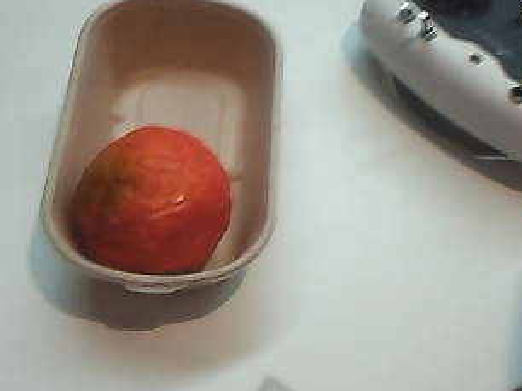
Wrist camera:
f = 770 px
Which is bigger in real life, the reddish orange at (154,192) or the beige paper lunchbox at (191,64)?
beige paper lunchbox
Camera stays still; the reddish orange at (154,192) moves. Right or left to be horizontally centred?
right
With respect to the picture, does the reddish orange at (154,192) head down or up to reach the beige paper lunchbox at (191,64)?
up
